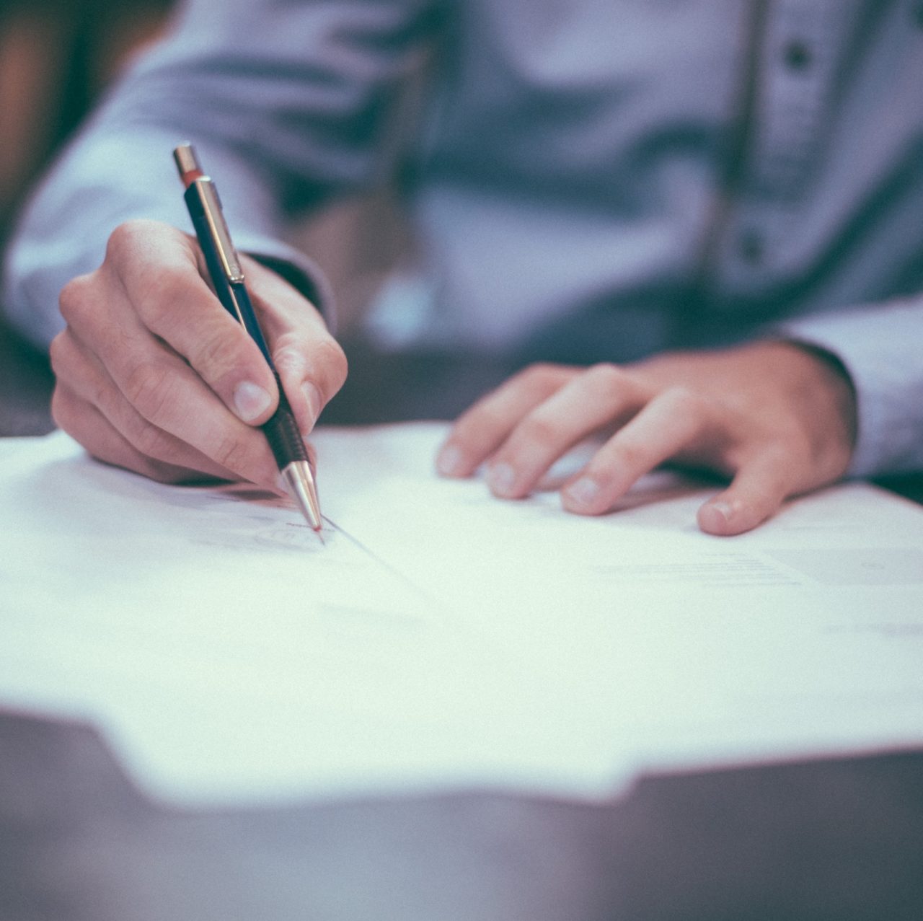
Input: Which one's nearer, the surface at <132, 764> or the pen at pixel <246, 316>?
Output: The surface at <132, 764> is closer to the camera.
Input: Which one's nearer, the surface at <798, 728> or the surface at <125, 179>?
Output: The surface at <798, 728> is closer to the camera.
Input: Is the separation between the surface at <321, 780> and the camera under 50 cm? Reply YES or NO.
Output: YES
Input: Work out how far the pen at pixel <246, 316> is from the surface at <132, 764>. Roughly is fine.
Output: I'd say 17 cm.
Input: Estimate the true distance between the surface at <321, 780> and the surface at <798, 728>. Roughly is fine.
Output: The distance is about 11 cm.
